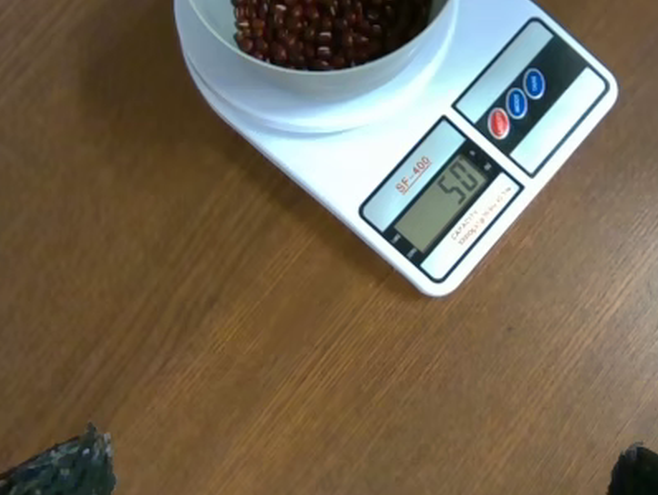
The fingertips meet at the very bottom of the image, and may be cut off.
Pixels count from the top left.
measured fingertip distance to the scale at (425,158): 8.1 inches
